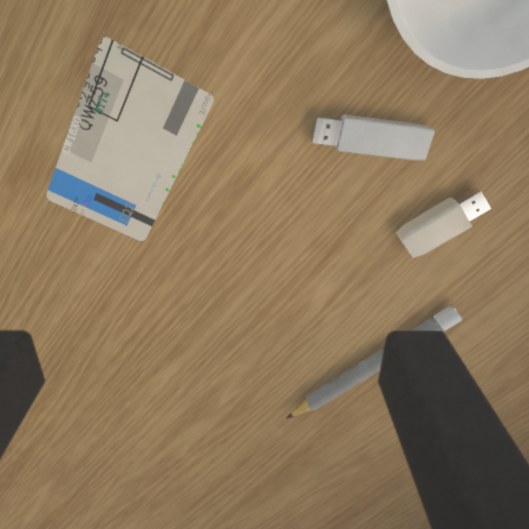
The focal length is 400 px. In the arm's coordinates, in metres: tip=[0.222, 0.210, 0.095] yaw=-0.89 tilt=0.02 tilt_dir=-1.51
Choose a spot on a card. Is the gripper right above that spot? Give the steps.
Card: pixel (126, 141)
Where the gripper would land: (227, 185)
Offset right in the picture ~ -0.047 m
Offset up in the picture ~ 0.023 m
Picture right, in the arm's axes = (cos(yaw), sin(yaw)) = (cos(-0.89), sin(-0.89)) = (0.629, -0.777)
Picture up, in the arm's axes = (-sin(yaw), cos(yaw)) = (0.777, 0.629)
Move = offset right * picture right + offset up * picture up = -0.047 * (0.629, -0.777) + 0.023 * (0.777, 0.629) = (-0.012, 0.051) m
New position = tip + move = (0.222, 0.210) + (-0.012, 0.051) = (0.210, 0.261) m
Length of the move = sqrt((-0.012)**2 + 0.051**2) = 0.052 m
Lined up (within 0.02 m)? 0.052 >= 0.02, so no
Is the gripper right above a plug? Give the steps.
Plug: pixel (373, 136)
Where the gripper would land: (227, 185)
Offset right in the picture ~ 0.068 m
Offset up in the picture ~ 0.026 m
Picture right, in the arm's axes = (cos(yaw), sin(yaw)) = (cos(-0.89), sin(-0.89)) = (0.629, -0.777)
Picture up, in the arm's axes = (-sin(yaw), cos(yaw)) = (0.777, 0.629)
Move = offset right * picture right + offset up * picture up = 0.068 * (0.629, -0.777) + 0.026 * (0.777, 0.629) = (0.063, -0.036) m
New position = tip + move = (0.222, 0.210) + (0.063, -0.036) = (0.285, 0.174) m
Length of the move = sqrt(0.063**2 + (-0.036)**2) = 0.073 m
Lined up (within 0.02 m)? 0.073 >= 0.02, so no
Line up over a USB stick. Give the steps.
USB stick: pixel (442, 222)
Where the gripper would land: (227, 185)
Offset right in the picture ~ 0.108 m
Offset up in the picture ~ -0.016 m
Picture right, in the arm's axes = (cos(yaw), sin(yaw)) = (cos(-0.89), sin(-0.89)) = (0.629, -0.777)
Picture up, in the arm's axes = (-sin(yaw), cos(yaw)) = (0.777, 0.629)
Move = offset right * picture right + offset up * picture up = 0.108 * (0.629, -0.777) + (-0.016) * (0.777, 0.629) = (0.056, -0.094) m
New position = tip + move = (0.222, 0.210) + (0.056, -0.094) = (0.278, 0.116) m
Length of the move = sqrt(0.056**2 + (-0.094)**2) = 0.109 m
Lined up before the move (within 0.02 m)? 0.109 >= 0.02, so no
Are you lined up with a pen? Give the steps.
Pen: pixel (369, 366)
Where the gripper would land: (227, 185)
Offset right in the picture ~ 0.085 m
Offset up in the picture ~ -0.116 m
Picture right, in the arm's axes = (cos(yaw), sin(yaw)) = (cos(-0.89), sin(-0.89)) = (0.629, -0.777)
Picture up, in the arm's axes = (-sin(yaw), cos(yaw)) = (0.777, 0.629)
Move = offset right * picture right + offset up * picture up = 0.085 * (0.629, -0.777) + (-0.116) * (0.777, 0.629) = (-0.037, -0.139) m
New position = tip + move = (0.222, 0.210) + (-0.037, -0.139) = (0.185, 0.071) m
Length of the move = sqrt((-0.037)**2 + (-0.139)**2) = 0.144 m
Lined up (within 0.02 m)? 0.144 >= 0.02, so no
